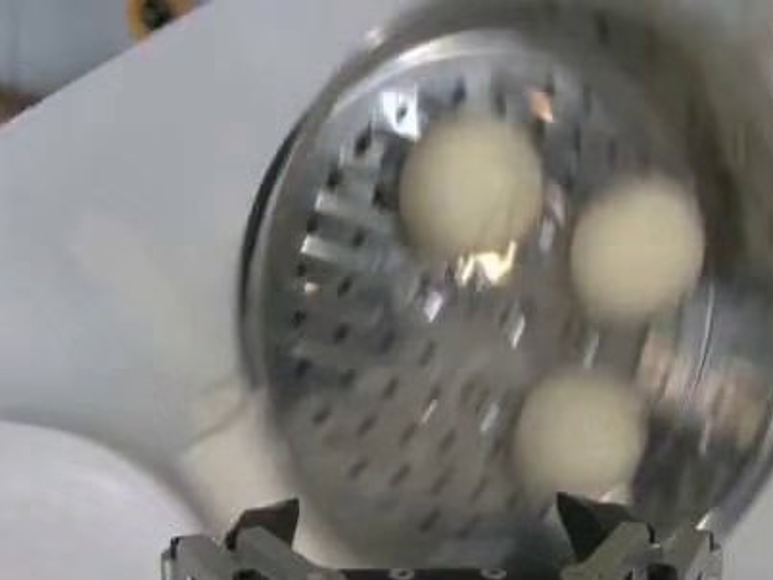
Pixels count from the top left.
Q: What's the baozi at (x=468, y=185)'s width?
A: The true width of the baozi at (x=468, y=185) is 7.4 centimeters.
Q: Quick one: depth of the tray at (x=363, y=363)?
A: Along the camera's viewing axis, the tray at (x=363, y=363) is 33.6 centimeters out.
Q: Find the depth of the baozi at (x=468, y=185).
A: The baozi at (x=468, y=185) is at a depth of 31.1 centimeters.
